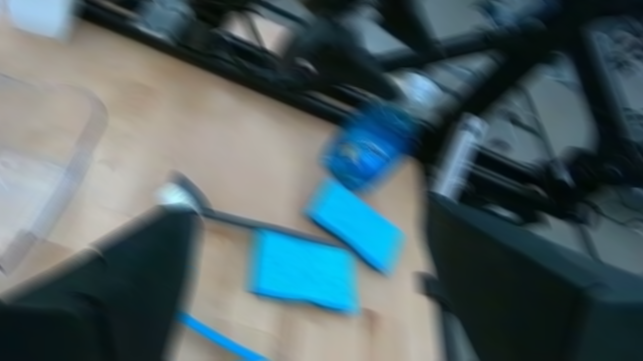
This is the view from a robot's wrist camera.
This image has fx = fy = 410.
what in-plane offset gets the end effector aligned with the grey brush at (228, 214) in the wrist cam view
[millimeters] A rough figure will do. 50 millimeters to the left, then 150 millimeters down.
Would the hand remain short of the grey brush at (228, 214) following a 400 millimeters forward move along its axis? No.
